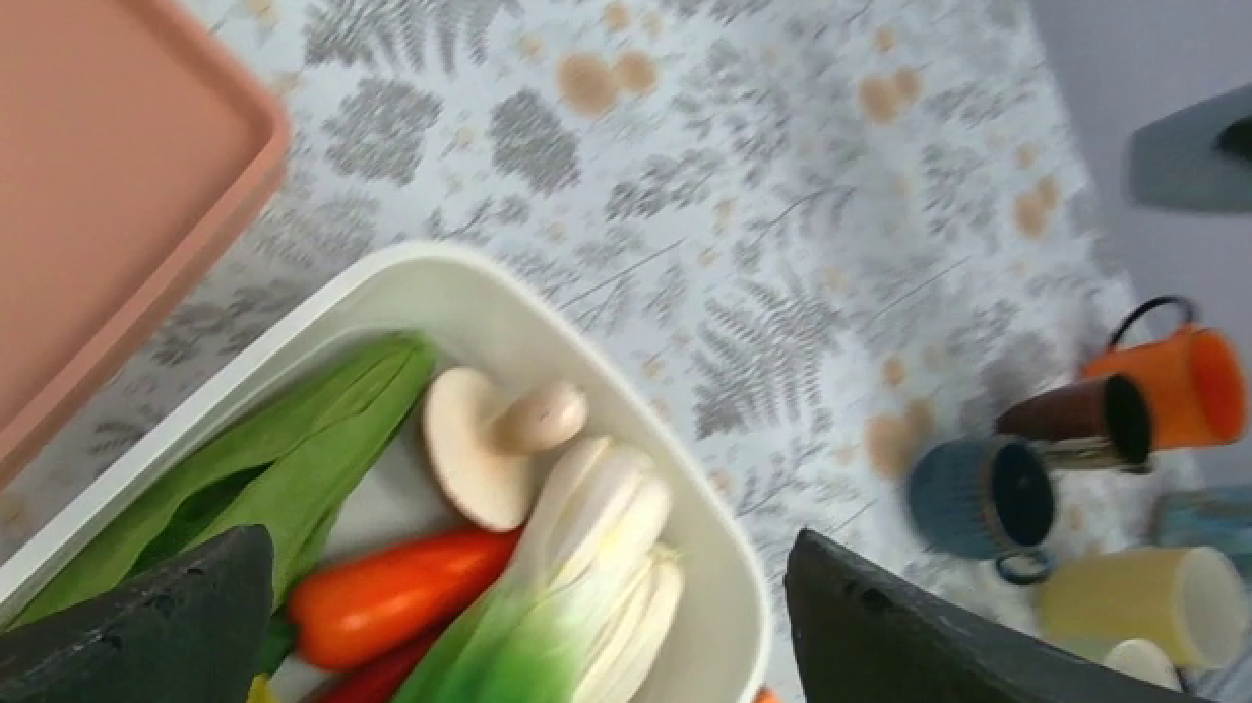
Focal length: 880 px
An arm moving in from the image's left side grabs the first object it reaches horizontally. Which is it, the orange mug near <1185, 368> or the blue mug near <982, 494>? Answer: the blue mug
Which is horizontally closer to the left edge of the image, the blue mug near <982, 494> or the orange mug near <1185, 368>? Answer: the blue mug
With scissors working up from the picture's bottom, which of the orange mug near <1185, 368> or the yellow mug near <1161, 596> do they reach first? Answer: the yellow mug
